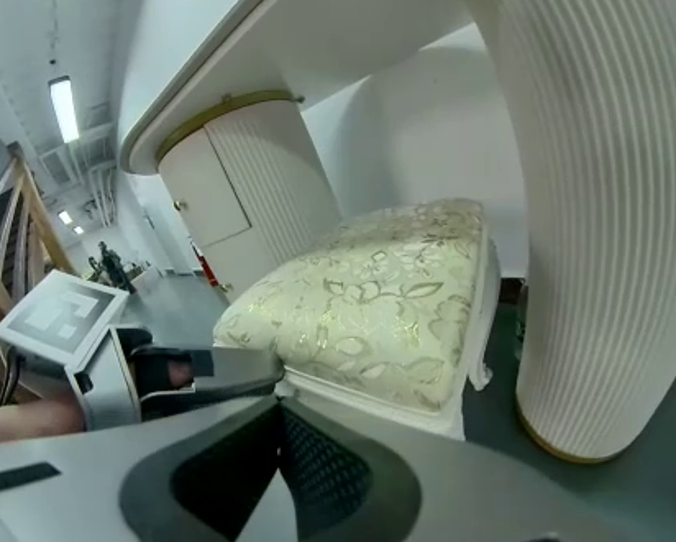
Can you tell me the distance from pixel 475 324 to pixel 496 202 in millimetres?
758

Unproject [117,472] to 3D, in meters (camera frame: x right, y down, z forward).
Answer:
(-0.049, 0.048, 0.033)

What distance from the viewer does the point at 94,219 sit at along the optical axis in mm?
3389

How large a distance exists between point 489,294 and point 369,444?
39.0 cm

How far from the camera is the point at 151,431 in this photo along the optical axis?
0.178 ft

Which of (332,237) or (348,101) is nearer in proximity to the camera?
(332,237)

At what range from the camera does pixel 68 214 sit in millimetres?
2945

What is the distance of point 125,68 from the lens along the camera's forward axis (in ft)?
5.471

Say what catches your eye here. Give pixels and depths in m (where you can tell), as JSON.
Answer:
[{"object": "stool", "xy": [379, 298], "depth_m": 0.192}, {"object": "tabletop", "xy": [304, 28]}]

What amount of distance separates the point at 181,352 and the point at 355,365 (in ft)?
0.392

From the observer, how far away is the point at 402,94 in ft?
2.449

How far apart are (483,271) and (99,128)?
4381 millimetres

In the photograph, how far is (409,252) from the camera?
0.242m

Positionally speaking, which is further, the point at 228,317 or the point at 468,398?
the point at 468,398

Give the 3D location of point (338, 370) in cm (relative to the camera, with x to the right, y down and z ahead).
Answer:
(0.2, 7.2, 17.4)

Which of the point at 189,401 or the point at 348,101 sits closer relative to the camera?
the point at 189,401

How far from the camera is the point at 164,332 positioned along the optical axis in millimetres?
1562

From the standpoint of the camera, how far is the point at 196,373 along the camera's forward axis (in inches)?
5.30
